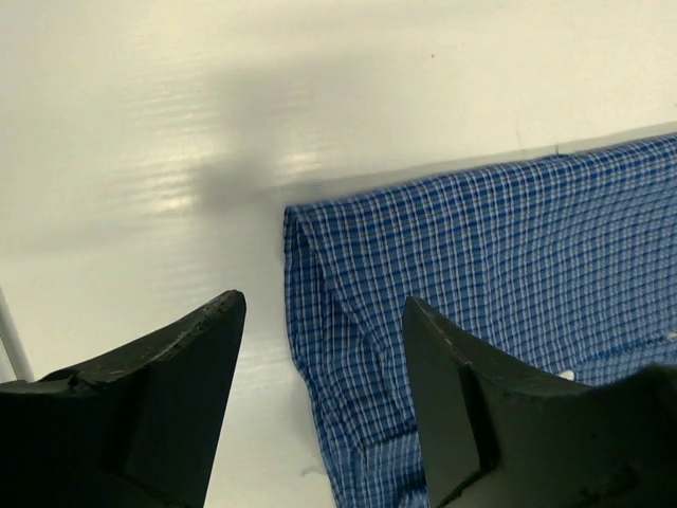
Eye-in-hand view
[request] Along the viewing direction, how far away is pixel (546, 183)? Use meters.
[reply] 0.229 metres
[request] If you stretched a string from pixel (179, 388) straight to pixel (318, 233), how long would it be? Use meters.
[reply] 0.119 metres
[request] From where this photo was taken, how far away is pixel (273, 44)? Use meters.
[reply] 0.195 metres
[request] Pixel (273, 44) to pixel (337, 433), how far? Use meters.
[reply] 0.211 metres
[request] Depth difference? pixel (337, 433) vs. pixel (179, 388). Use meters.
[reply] 0.153 metres
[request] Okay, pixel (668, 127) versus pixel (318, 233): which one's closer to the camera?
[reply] pixel (318, 233)
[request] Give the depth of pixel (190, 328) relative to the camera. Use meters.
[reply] 0.106 metres
